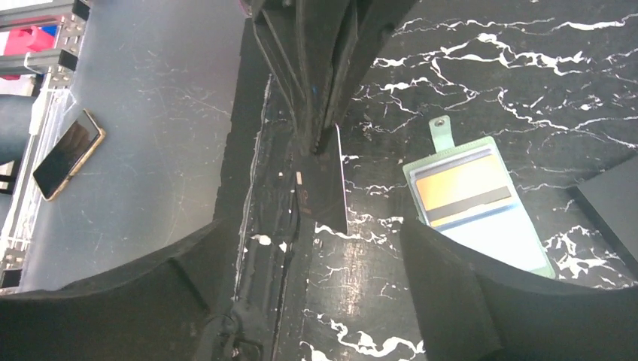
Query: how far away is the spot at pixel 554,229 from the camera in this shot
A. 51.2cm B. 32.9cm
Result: B. 32.9cm
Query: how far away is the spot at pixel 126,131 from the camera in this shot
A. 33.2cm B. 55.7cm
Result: B. 55.7cm
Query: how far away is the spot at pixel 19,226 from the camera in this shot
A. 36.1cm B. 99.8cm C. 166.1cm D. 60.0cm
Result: D. 60.0cm
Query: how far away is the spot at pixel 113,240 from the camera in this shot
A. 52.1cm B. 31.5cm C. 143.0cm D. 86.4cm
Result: A. 52.1cm
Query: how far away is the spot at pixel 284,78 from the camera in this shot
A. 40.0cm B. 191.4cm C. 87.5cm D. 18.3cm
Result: D. 18.3cm
